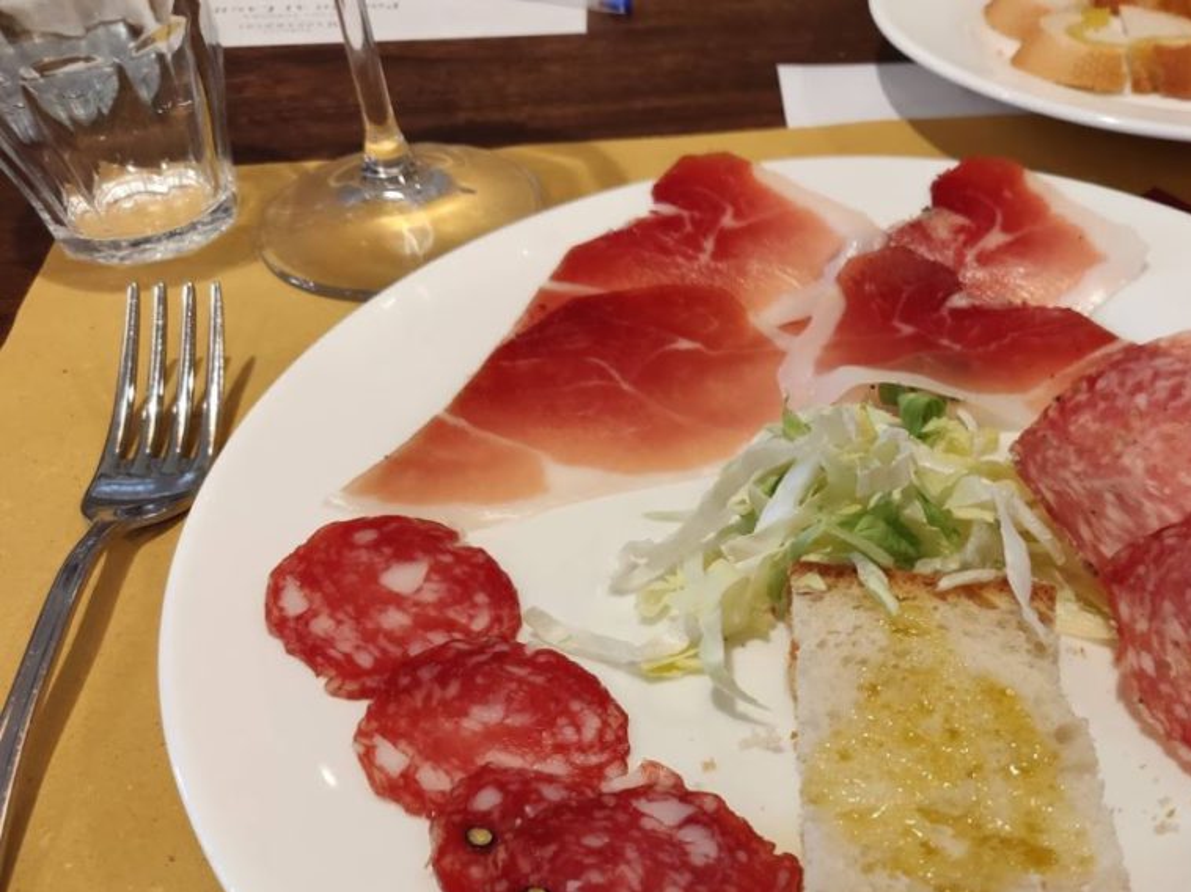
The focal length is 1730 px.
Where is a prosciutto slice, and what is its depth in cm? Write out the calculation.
Location: (590, 407)
Edge pixels: (348, 497), (769, 339)
Size in pixels = √((769 - 348)² + (497 - 339)²) = 450 px
Actual size ≈ 9.6 cm
Distance from the camera = focal length · actual size / size in pixels = 1730 · 9.6 / 450 = 36.9 cm
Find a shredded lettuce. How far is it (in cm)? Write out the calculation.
Location: (831, 520)
Edge pixels: (533, 625), (1011, 467)
Size in pixels = √((1011 - 533)² + (625 - 467)²) = 503 px
Actual size ≈ 9.9 cm
Distance from the camera = focal length · actual size / size in pixels = 1730 · 9.9 / 503 = 34.0 cm
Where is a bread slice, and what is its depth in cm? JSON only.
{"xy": [948, 812], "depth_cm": 28.2}
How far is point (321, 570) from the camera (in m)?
0.317
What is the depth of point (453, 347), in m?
0.380
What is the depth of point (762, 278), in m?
0.404
